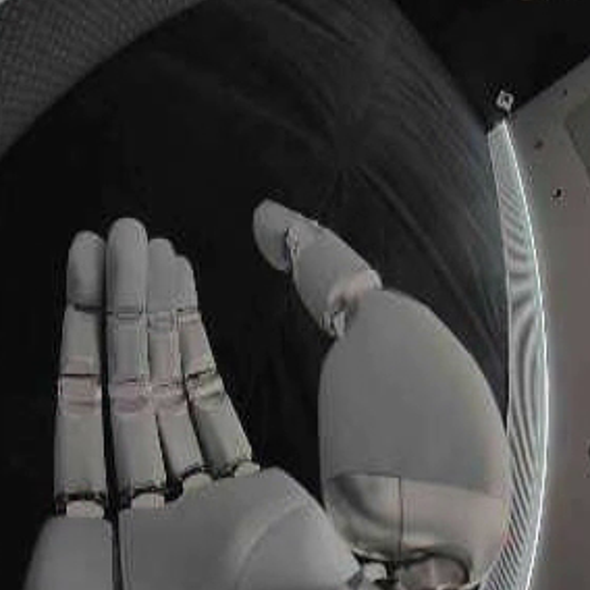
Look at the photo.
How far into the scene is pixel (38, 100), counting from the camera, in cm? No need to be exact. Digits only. 15
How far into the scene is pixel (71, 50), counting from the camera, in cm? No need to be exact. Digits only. 16
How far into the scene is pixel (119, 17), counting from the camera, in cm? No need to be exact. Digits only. 18
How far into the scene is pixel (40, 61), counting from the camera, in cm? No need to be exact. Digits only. 13
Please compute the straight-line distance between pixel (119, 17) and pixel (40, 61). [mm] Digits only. 91
